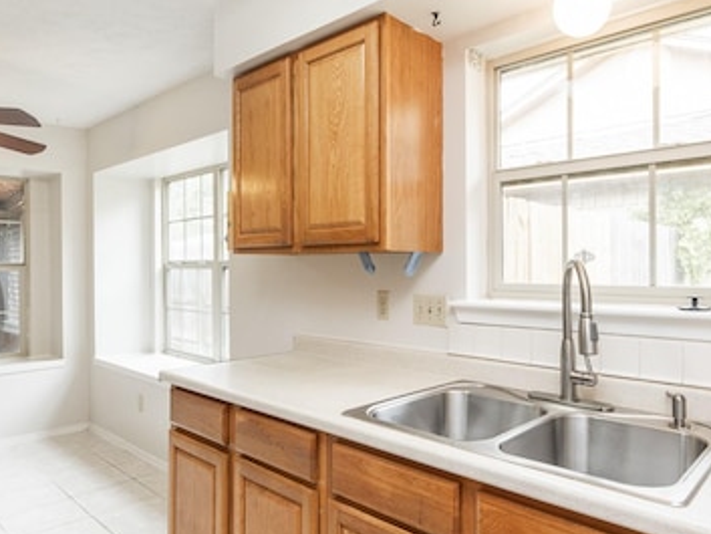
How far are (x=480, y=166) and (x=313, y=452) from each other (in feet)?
3.71

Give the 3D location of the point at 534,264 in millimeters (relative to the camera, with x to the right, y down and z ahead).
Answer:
(633, -7, 1860)

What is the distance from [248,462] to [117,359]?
2.98 meters

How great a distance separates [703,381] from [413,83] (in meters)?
1.28

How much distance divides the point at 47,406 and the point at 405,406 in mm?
3749

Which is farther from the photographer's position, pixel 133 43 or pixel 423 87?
pixel 133 43

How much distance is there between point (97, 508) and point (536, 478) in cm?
285

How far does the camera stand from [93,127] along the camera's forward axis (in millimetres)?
4462

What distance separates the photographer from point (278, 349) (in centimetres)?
268

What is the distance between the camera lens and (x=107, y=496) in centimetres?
327

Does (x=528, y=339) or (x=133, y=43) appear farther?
(x=133, y=43)

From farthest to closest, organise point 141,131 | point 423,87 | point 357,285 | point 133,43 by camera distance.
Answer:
1. point 141,131
2. point 133,43
3. point 357,285
4. point 423,87

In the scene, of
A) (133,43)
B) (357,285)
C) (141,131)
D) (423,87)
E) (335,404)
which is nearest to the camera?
(335,404)

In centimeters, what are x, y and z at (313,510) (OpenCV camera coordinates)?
(-11, 66, 152)

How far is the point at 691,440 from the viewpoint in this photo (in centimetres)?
124

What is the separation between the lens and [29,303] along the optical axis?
463 cm

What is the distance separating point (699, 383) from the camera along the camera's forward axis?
4.38 feet

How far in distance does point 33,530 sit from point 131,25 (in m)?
2.48

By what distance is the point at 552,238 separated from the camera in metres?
1.81

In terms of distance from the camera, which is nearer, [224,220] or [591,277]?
[591,277]

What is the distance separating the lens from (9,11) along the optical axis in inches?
97.8

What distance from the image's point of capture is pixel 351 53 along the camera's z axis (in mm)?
1875

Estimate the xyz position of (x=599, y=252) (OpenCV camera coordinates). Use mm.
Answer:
(786, -45, 1684)
